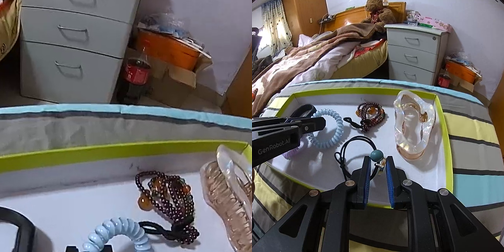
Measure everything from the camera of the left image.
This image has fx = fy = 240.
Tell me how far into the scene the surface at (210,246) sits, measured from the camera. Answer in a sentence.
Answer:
The depth of the surface at (210,246) is 0.155 m.
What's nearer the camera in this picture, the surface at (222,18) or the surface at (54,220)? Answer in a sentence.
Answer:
Comparing the surface at (222,18) with the surface at (54,220), the nearer to the camera is the surface at (54,220).
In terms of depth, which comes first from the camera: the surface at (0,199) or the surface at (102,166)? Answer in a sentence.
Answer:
When the surface at (0,199) and the surface at (102,166) are compared by distance to the camera, the closer is the surface at (0,199).
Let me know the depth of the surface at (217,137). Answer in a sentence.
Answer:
Measured from the camera, the surface at (217,137) is 0.259 m away.
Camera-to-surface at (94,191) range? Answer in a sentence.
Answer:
Relative to the camera, the surface at (94,191) sits at a depth of 0.160 m.
